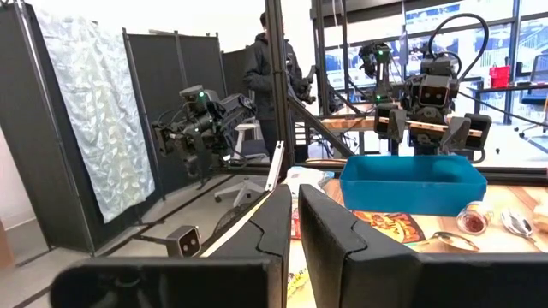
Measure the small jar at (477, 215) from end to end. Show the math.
Real span ≈ 5.6 cm
Edges: (462, 231), (488, 205)
Apparent span = √((488 - 462)² + (231 - 205)²) = 37 px
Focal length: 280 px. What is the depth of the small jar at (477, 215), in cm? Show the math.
Distance from the camera = focal length · real span / apparent span = 280 · 5.6 / 37 = 42.4 cm
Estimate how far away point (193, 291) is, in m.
0.036
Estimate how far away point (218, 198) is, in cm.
292.4
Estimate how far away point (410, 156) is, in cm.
63.5
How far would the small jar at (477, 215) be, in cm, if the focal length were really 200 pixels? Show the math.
Distance from the camera = focal length · real span / apparent span = 200 · 5.6 / 37 = 30.3 cm
